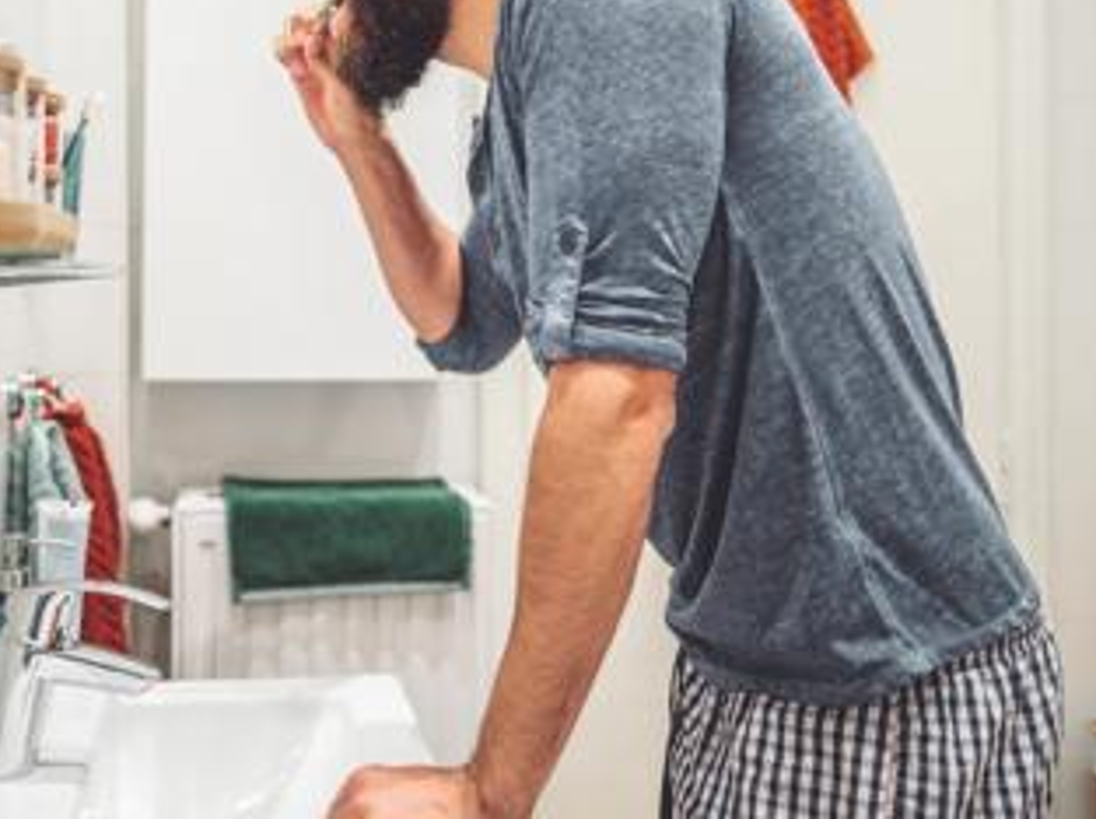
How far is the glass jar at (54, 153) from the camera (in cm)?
104.8
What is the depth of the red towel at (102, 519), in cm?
172.3
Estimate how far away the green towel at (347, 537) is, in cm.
182.4
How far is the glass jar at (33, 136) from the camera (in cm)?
97.6
